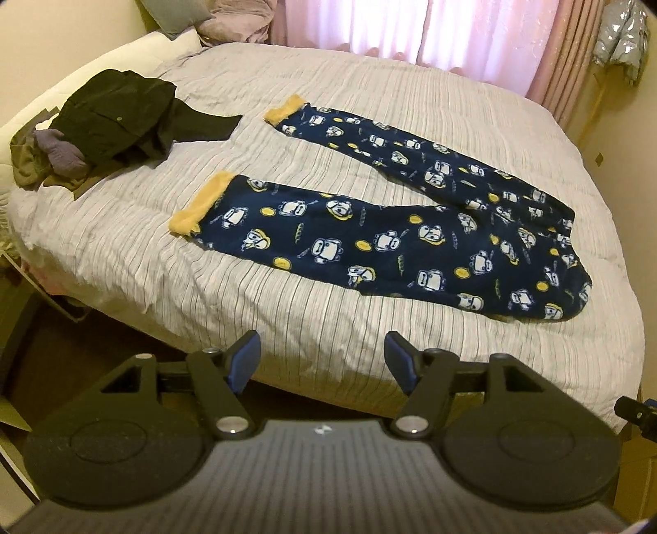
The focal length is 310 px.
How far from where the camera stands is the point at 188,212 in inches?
23.89

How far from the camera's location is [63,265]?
57.5 centimetres

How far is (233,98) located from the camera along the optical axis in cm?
99.3

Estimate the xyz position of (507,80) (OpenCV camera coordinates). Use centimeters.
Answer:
(128.8, -124.0, 154.8)

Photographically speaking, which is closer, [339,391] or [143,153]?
[339,391]

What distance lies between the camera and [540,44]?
3.983ft

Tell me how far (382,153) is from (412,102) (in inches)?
16.79

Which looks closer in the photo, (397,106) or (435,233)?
(435,233)

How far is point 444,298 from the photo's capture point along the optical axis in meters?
0.511

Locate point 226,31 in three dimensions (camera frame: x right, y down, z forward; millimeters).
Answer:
(-542, -1345, 1373)

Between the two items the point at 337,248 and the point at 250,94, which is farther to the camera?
the point at 250,94

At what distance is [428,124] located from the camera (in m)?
0.925

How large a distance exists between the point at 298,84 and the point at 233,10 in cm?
116.1

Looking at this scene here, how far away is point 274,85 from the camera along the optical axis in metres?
1.055

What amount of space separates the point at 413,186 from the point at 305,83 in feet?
2.257

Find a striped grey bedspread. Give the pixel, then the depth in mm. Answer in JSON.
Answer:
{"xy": [287, 320], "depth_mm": 492}

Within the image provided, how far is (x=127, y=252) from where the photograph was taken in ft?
1.859

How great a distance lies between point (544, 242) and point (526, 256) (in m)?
0.101
